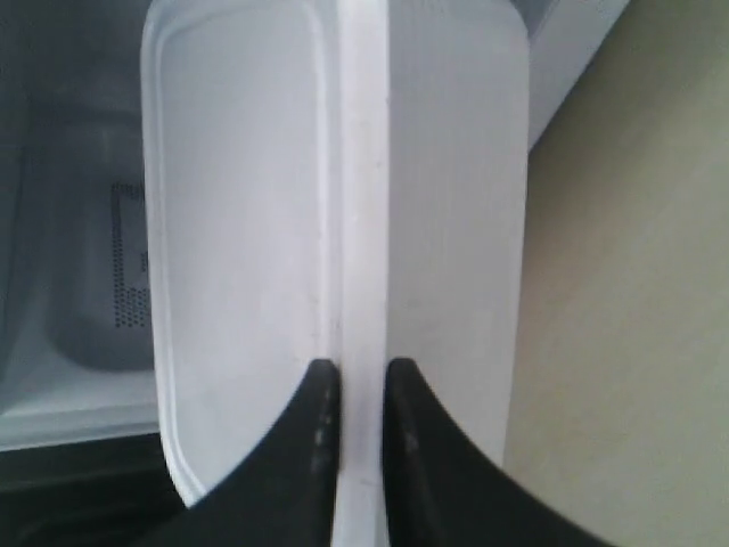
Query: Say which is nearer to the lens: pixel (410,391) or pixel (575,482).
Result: Should be pixel (410,391).
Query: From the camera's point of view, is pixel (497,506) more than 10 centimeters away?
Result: No.
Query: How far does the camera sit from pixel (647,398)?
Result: Its depth is about 22.1 centimeters.
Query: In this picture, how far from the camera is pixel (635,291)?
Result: About 22.6 centimeters from the camera.
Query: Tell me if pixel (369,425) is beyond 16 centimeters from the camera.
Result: No.
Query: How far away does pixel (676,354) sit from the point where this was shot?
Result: Its depth is about 21.1 centimeters.
